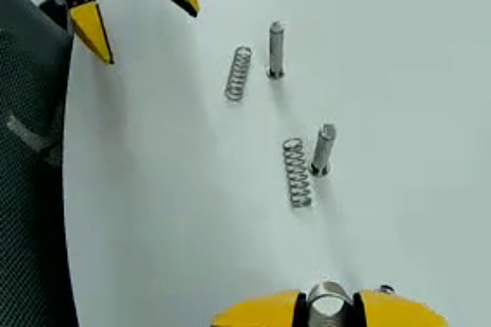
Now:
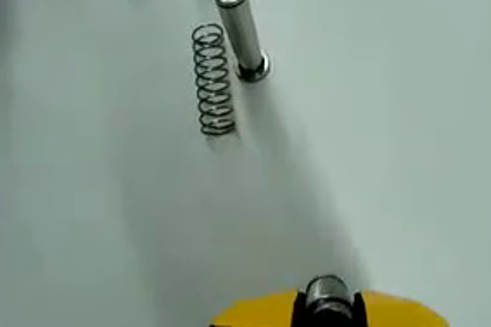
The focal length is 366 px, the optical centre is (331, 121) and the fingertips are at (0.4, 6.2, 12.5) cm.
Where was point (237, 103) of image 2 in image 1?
[312, 189]
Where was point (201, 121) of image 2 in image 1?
[289, 199]
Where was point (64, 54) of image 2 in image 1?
[177, 138]
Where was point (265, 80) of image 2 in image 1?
[326, 176]
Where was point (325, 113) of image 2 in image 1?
[363, 199]
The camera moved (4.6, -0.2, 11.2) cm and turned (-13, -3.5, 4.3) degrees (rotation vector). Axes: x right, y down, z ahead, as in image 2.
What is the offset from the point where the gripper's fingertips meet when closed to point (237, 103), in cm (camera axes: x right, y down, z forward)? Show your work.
Same point in image 1: (312, 189)
Lens distortion: small
Without the rotation = (312, 189) rotated by (13, 3.5, -4.3) degrees = (337, 106)
Shift in x = 337 - 237 = 100 px
Pixels from centre = 337 - 331 = 6 px
Depth = (focal length * move right - pixels from centre * move ahead) / shift = (366 * 4.6 - 6 * 11.2) / 100 = (1683.6 - 67.2) / 100 = 1616.4 / 100 = 16.2 cm
Right of the camera = (x - centre x) * depth / focal length = (237 - 331) * 16.2 / 366 = -4.2 cm
Down from the camera = (y - centre y) * depth / focal length = (103 - 121) * 16.2 / 366 = -0.8 cm
From the fingertips = (right, down, depth) - fingertips = (-4.2, -0.8, 16.2) - (0.4, 6.2, 12.5) = (-4.6, -7.0, 3.7) cm
Between the fingers? no
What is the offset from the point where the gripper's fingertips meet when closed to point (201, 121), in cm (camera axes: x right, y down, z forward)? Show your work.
Same point in image 1: (289, 199)
Lens distortion: small
Without the rotation = (289, 199) rotated by (13, 3.5, -4.3) degrees = (315, 117)
Shift in x = 315 - 201 = 114 px
Pixels from centre = 315 - 331 = -16 px
Depth = (focal length * move right - pixels from centre * move ahead) / shift = (366 * 4.6 - (-16) * 11.2) / 114 = (1683.6 - (-179.2)) / 114 = 1862.8 / 114 = 16.3 cm
Right of the camera: about -6.1 cm
Down from the camera: about 0.0 cm
From the fingertips = (right, down, depth) - fingertips = (-6.1, 0.0, 16.3) - (0.4, 6.2, 12.5) = (-6.5, -6.2, 3.8) cm
Between the fingers? no
